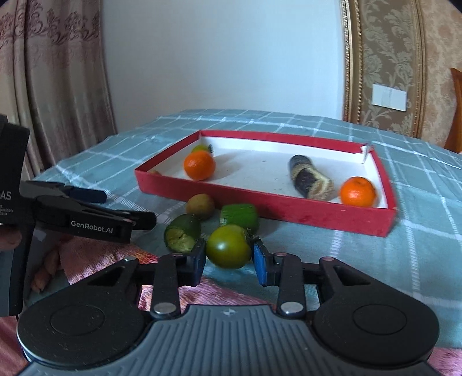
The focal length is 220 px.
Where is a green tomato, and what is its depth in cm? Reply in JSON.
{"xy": [228, 248], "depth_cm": 12.4}
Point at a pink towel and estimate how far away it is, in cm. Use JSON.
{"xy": [82, 256], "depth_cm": 16.3}
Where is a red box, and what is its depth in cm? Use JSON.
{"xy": [249, 148], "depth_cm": 38.1}
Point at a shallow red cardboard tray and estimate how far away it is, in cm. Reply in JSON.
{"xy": [369, 221], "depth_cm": 17.3}
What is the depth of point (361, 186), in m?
0.202
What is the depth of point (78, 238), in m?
0.184
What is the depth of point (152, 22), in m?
0.796
